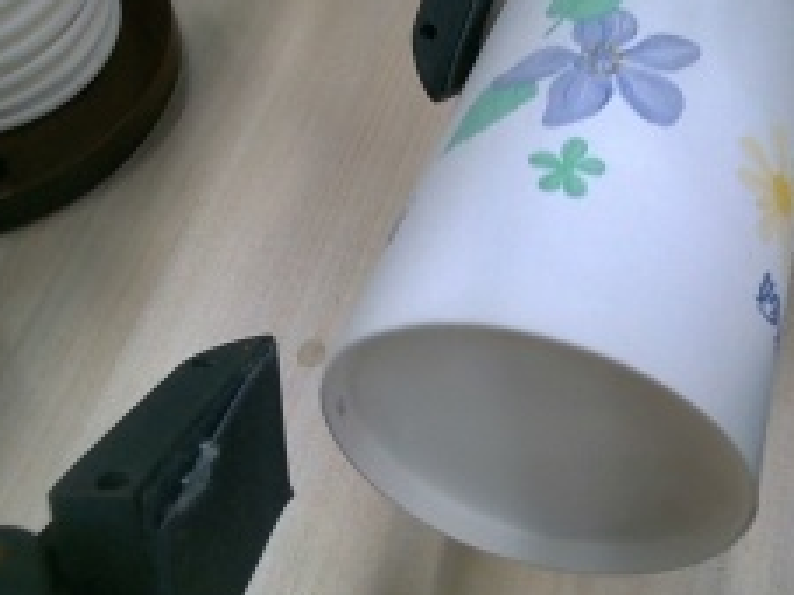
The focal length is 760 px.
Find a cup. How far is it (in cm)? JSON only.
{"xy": [547, 376], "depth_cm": 8.0}
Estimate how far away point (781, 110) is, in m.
0.100
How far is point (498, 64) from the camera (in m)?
0.102
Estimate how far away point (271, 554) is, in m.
0.148
